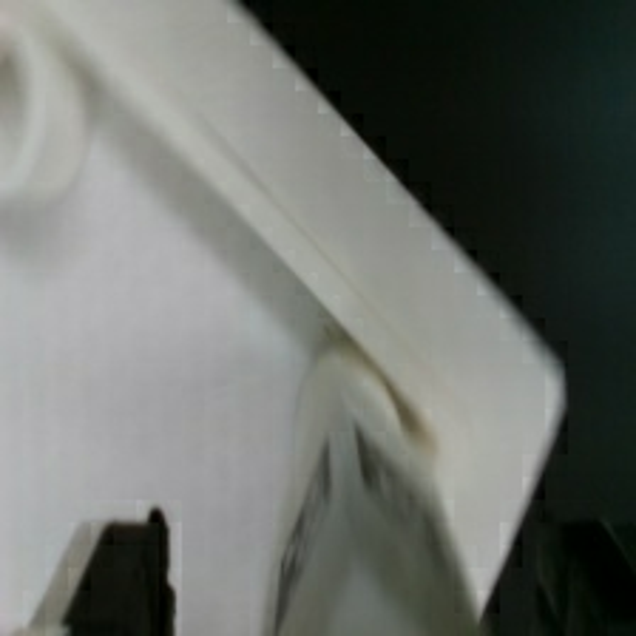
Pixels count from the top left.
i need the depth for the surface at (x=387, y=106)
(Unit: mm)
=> 146 mm.
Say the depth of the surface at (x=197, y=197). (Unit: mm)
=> Around 146 mm.
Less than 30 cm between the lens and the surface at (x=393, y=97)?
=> Yes.
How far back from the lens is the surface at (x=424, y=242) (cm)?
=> Somewhere near 12.3 cm.
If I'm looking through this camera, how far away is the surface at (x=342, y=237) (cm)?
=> 12.2 cm or so.
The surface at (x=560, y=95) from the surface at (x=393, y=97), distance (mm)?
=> I'd say 55 mm.
